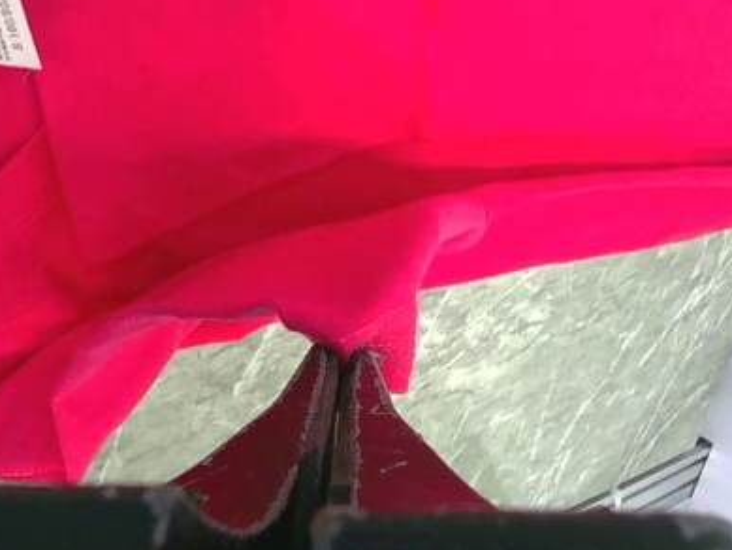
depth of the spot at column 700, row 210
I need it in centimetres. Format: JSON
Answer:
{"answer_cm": 54.9}
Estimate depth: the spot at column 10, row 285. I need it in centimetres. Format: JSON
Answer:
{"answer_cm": 25.2}
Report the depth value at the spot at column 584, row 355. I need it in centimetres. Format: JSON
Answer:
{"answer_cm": 54.1}
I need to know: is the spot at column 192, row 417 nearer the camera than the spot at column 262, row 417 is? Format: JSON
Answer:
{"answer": false}
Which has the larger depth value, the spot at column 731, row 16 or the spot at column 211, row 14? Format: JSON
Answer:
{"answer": "spot at column 731, row 16"}
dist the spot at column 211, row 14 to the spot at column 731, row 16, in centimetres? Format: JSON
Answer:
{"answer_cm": 36.6}
